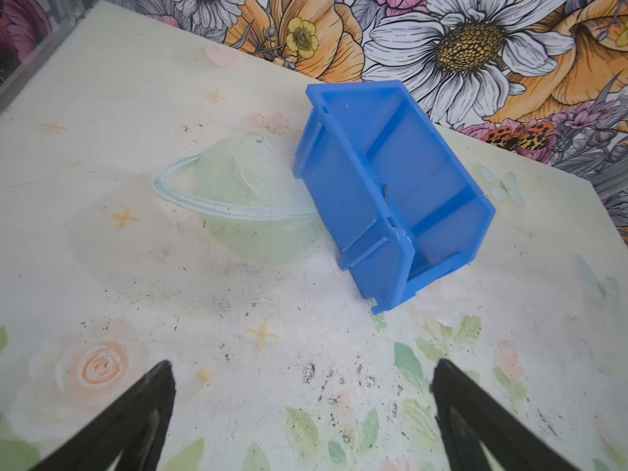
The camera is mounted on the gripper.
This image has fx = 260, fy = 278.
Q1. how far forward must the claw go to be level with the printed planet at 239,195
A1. 25.6 centimetres

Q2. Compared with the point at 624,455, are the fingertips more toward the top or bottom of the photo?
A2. top

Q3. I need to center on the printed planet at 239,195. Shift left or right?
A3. left

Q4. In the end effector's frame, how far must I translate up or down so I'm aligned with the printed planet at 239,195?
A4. 2.9 centimetres down

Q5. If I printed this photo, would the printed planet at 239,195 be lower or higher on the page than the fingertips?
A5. higher

